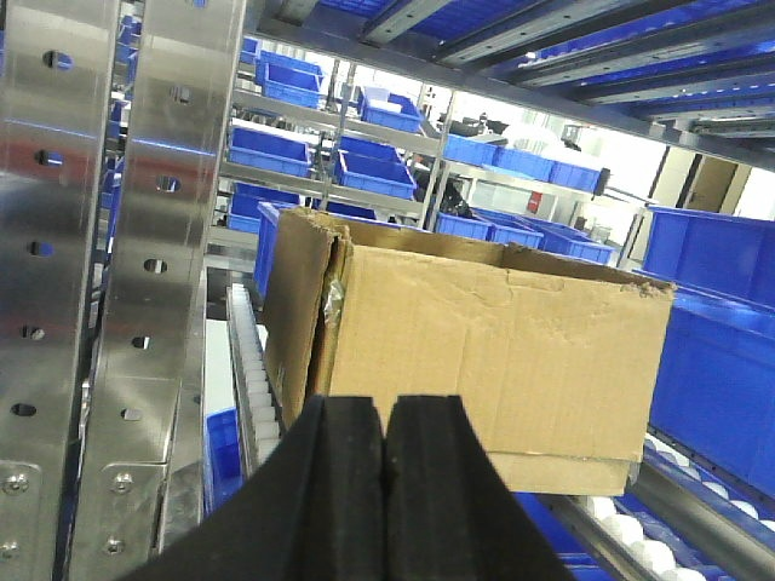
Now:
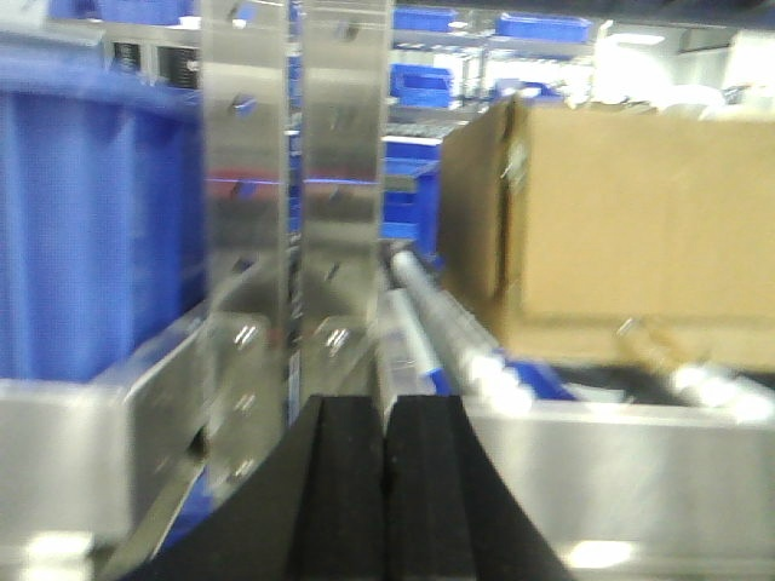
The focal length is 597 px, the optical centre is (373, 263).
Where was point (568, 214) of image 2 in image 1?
[377, 350]
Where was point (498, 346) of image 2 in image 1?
hidden
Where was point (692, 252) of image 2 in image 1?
[477, 389]
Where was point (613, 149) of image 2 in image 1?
[422, 296]
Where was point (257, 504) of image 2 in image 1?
on the gripper
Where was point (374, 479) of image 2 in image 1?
on the gripper
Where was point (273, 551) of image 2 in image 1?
on the gripper
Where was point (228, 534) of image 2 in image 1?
on the gripper
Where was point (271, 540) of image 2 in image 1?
on the gripper
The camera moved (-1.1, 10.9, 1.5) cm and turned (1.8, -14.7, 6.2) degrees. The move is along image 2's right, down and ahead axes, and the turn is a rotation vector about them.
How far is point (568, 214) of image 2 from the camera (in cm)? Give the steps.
Match in image 1: (377, 350)
Lens distortion: small
With the camera's turn undone = (377, 350) rotated by (-1.8, 14.7, -6.2) degrees = (545, 363)
Disparity in y = 363 - 214 = 149 px
Pixels from centre = 363 - 263 = 100 px
Depth = (focal length × move down - pixels from centre × move ahead) / disparity = (597 × 10.9 - 100 × 1.5) / 149 = (6507.3 - 150) / 149 = 6357.3 / 149 = 42.7 cm
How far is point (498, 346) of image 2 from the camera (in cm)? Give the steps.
Match in image 1: hidden, so can't triangulate
Depth by eye ≈ 43.2 cm
